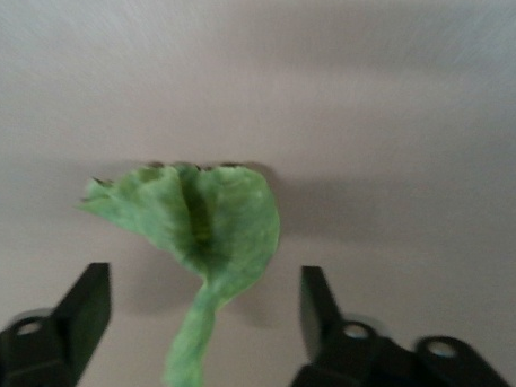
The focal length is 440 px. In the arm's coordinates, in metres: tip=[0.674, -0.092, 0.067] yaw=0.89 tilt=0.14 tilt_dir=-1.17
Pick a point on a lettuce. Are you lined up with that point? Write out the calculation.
Lettuce: at (195, 228)
Where the gripper would land: (216, 245)
Error right in the picture: about -0.010 m
Error up in the picture: about 0.007 m
Picture right, in the arm's axes = (cos(yaw), sin(yaw)) = (cos(0.89), sin(0.89)) = (0.629, 0.777)
Picture up, in the arm's axes = (-sin(yaw), cos(yaw)) = (-0.777, 0.629)
Move = error right * picture right + error up * picture up = -0.010 * (0.629, 0.777) + 0.007 * (-0.777, 0.629) = (-0.012, -0.003) m
Target = tip + move = (0.674, -0.092) + (-0.012, -0.003) = (0.662, -0.095) m
Distance to move = sqrt((-0.012)^2 + (-0.003)^2) = 0.012 m
Lined up (within 0.02 m)? 0.012 < 0.02, so yes
